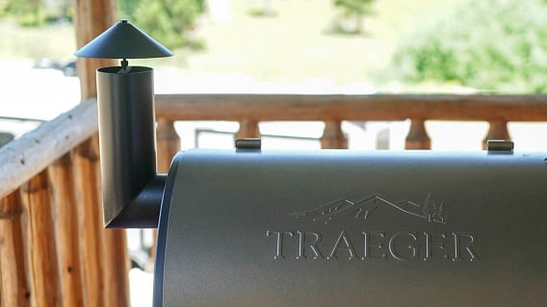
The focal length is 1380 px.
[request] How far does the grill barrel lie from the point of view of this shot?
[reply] 187 cm
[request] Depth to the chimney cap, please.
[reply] 203 cm
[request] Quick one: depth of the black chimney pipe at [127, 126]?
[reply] 205 cm
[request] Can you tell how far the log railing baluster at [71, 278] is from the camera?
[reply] 329 cm
